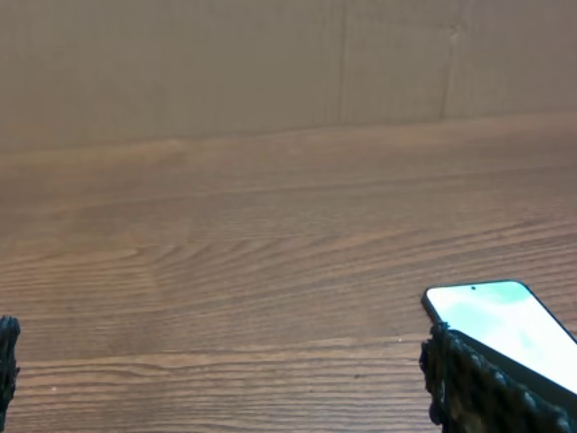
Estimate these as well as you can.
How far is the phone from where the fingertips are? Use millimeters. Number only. 278
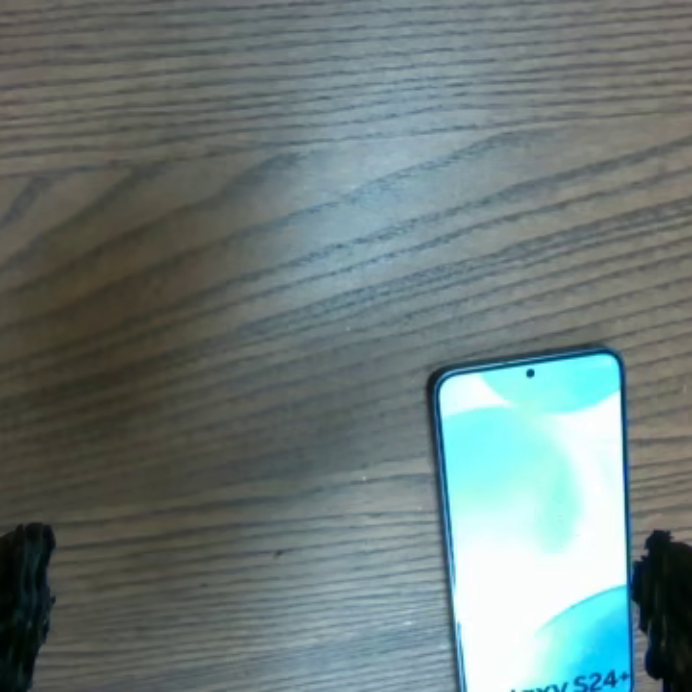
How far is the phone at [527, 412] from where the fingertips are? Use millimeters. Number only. 158
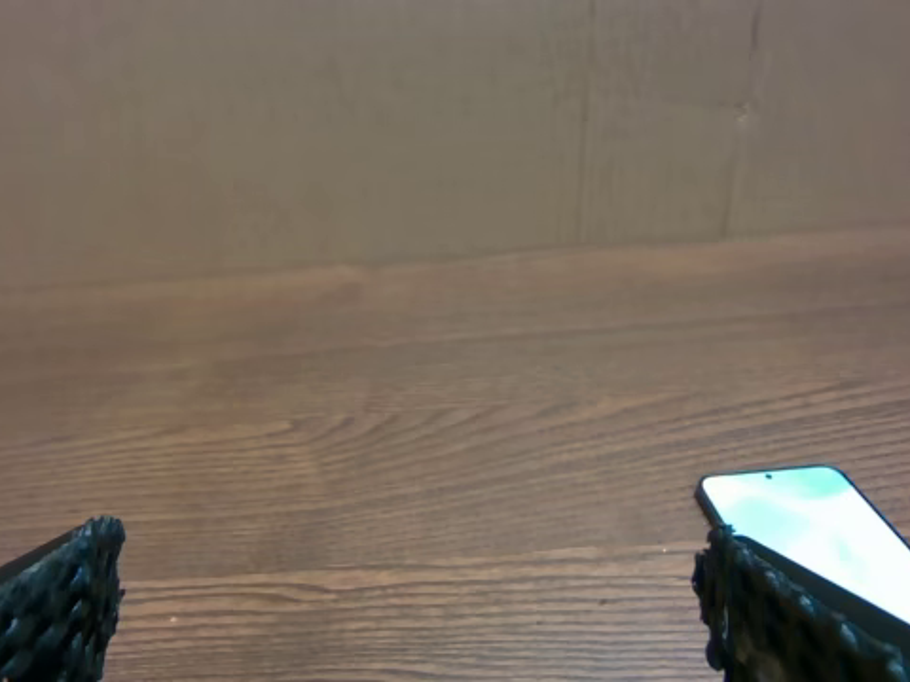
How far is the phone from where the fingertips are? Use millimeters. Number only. 278
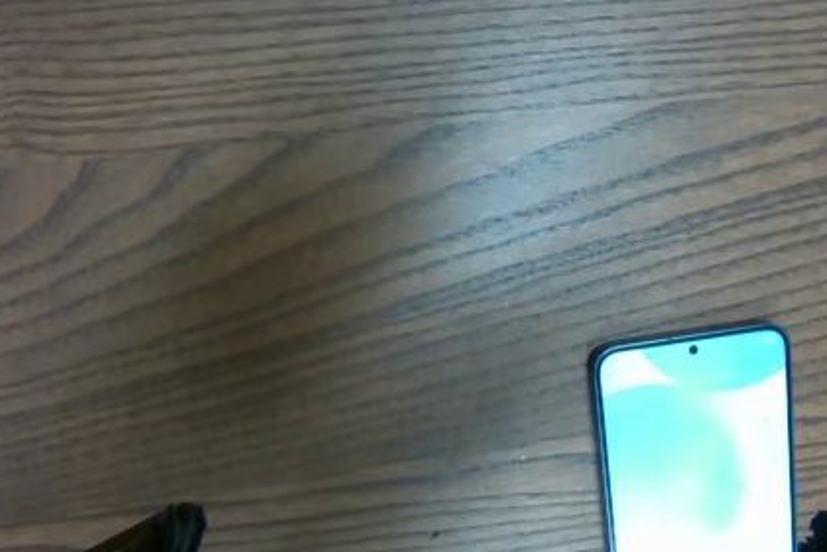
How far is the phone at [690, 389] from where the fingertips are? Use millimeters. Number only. 158
